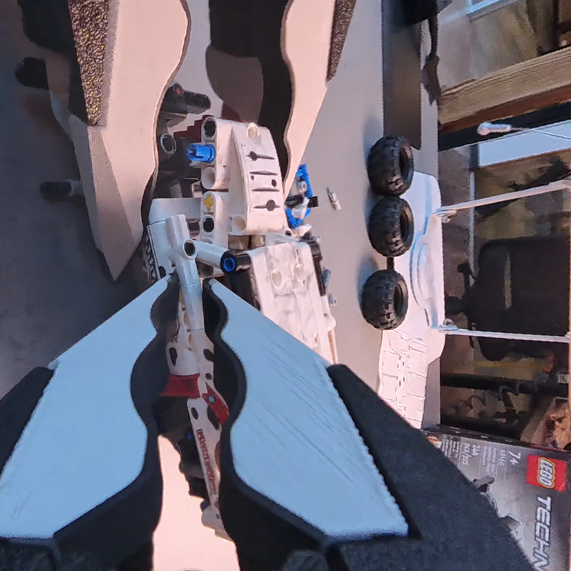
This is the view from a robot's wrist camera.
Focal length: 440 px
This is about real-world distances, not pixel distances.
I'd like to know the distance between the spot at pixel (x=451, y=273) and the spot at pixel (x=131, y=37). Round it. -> 344 cm
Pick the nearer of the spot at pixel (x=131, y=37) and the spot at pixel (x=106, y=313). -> the spot at pixel (x=131, y=37)
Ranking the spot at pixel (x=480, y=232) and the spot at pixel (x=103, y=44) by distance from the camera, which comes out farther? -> the spot at pixel (x=480, y=232)
